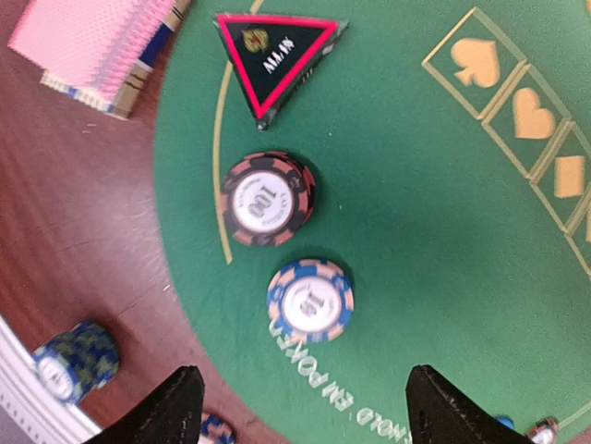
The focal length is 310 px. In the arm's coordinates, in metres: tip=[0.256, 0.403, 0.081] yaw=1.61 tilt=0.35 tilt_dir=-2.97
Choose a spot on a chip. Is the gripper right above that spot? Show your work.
Chip: at (310, 302)
Spot straight below the gripper: (310, 325)
Error right in the picture ≈ 0.000 m
Error up in the picture ≈ 0.012 m
Picture right, in the arm's axes = (cos(yaw), sin(yaw)) = (cos(1.61), sin(1.61)) = (-0.039, 0.999)
Picture up, in the arm's axes = (-sin(yaw), cos(yaw)) = (-0.999, -0.039)
Move = error right * picture right + error up * picture up = 0.000 * (-0.039, 0.999) + 0.012 * (-0.999, -0.039) = (-0.012, 0.000) m
Goal = tip + move = (0.256, 0.403) + (-0.012, 0.000) = (0.244, 0.403) m
Distance to move = sqrt((-0.012)^2 + 0.000^2) = 0.012 m
Lined up (within 0.02 m)? 0.012 < 0.02, so yes
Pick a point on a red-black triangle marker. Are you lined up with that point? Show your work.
Red-black triangle marker: at (273, 51)
Spot straight below the gripper: (310, 325)
Error right in the picture ≈ -0.015 m
Error up in the picture ≈ 0.131 m
Picture right, in the arm's axes = (cos(yaw), sin(yaw)) = (cos(1.61), sin(1.61)) = (-0.039, 0.999)
Picture up, in the arm's axes = (-sin(yaw), cos(yaw)) = (-0.999, -0.039)
Move = error right * picture right + error up * picture up = -0.015 * (-0.039, 0.999) + 0.131 * (-0.999, -0.039) = (-0.130, -0.020) m
Goal = tip + move = (0.256, 0.403) + (-0.130, -0.020) = (0.126, 0.383) m
Distance to move = sqrt((-0.130)^2 + (-0.020)^2) = 0.132 m
Lined up (within 0.02 m)? 0.132 >= 0.02, so no
